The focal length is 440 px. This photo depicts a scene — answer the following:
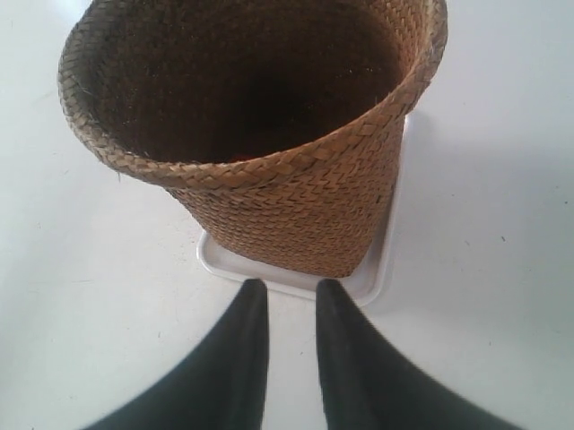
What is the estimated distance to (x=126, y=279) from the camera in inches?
18.98

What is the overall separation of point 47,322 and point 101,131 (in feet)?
0.947

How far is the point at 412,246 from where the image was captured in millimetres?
457

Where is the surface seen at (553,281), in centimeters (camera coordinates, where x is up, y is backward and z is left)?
(-8.0, -42.0, -25.2)

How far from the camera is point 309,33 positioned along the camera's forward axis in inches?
17.83

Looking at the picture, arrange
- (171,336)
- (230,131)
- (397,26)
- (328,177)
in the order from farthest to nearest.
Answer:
(230,131) > (171,336) > (397,26) > (328,177)

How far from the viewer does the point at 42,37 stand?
2.447 feet

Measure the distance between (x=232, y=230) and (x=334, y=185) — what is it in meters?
0.103

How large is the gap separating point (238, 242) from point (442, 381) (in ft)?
0.706

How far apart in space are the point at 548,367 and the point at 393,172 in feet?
0.706

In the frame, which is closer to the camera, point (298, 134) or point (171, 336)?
point (171, 336)

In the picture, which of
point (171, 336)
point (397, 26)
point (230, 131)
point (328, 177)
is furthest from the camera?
point (230, 131)

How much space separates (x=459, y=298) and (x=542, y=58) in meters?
0.349

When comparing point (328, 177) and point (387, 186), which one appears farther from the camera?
point (387, 186)

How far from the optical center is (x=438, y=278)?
1.431 ft

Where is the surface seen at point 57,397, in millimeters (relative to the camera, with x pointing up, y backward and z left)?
(-192, -425, 217)

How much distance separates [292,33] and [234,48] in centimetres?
6.3

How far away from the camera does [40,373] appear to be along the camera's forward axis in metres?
0.440

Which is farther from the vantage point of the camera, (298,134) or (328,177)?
(298,134)

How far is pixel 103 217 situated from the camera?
530 millimetres

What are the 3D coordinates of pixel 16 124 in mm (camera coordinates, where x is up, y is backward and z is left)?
(103, -639, 385)

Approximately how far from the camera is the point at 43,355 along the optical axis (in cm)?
45.0

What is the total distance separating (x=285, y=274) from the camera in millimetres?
455
